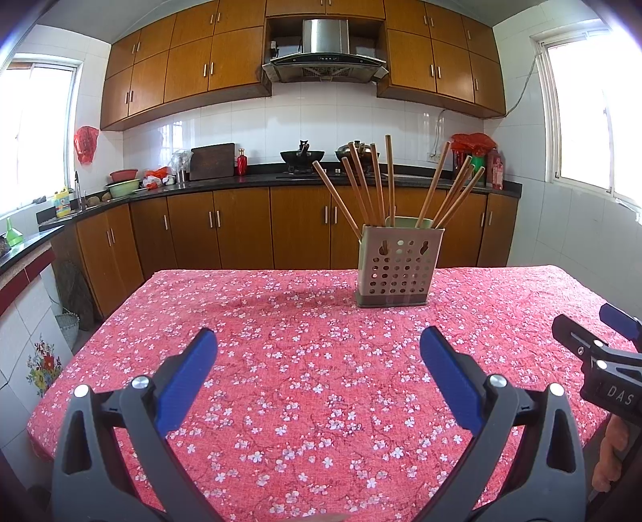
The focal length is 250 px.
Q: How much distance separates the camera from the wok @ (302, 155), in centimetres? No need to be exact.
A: 148 centimetres.
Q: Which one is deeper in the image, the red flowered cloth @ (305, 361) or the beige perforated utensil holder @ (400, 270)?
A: The beige perforated utensil holder.
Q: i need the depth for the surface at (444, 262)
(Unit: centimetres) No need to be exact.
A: 165 centimetres.
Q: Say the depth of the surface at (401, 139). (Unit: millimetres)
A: 1816 millimetres.
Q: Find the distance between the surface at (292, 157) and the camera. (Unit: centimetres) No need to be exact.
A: 152 centimetres.
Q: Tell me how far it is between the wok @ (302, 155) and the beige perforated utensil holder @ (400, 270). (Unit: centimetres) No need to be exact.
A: 132 centimetres.
